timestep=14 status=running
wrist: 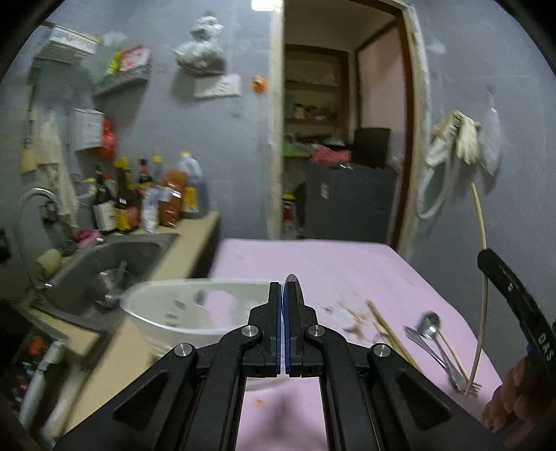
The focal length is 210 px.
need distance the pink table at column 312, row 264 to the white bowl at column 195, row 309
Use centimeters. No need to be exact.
31 centimeters
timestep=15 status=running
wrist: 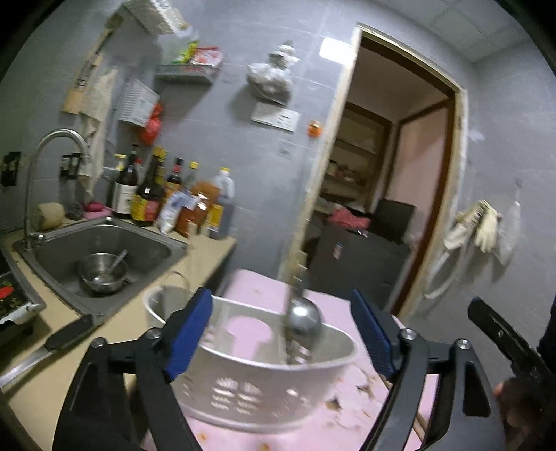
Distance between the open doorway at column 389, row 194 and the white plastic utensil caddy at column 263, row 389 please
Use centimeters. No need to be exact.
202 centimeters
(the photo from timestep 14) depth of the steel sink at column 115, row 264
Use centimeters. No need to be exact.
58 centimeters
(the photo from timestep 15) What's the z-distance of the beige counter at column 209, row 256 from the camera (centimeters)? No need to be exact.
58 centimeters
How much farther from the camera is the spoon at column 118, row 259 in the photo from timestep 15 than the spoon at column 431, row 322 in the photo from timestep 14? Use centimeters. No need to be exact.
27 centimeters
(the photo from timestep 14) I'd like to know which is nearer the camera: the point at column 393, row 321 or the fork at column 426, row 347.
the fork at column 426, row 347
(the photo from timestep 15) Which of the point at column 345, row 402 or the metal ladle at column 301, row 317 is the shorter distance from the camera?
the metal ladle at column 301, row 317
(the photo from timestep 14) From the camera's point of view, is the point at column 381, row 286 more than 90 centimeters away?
no
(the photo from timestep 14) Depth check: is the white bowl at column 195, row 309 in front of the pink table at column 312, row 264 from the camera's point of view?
yes
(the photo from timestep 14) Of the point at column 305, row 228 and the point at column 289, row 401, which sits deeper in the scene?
the point at column 305, row 228
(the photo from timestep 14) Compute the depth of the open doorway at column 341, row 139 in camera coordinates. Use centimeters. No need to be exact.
194 centimeters
